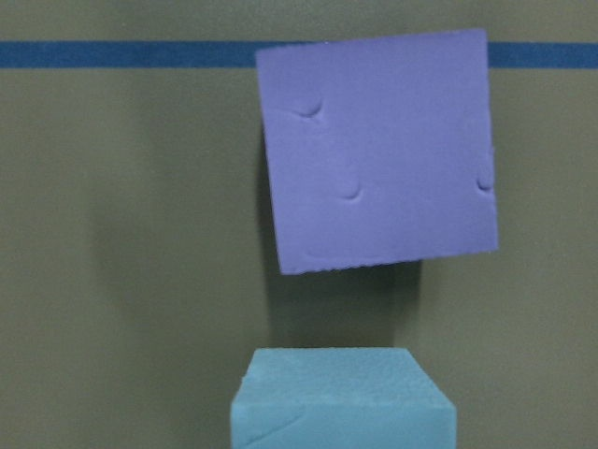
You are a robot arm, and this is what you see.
Input: Toward the blue block located at <341, 398>, does the purple block located at <379, 150> need to move up or down in the image?
Output: down
Input: Does the purple block located at <379, 150> exceed the width that fits between gripper fingers opened to 3 cm? Return a boolean.
Output: true
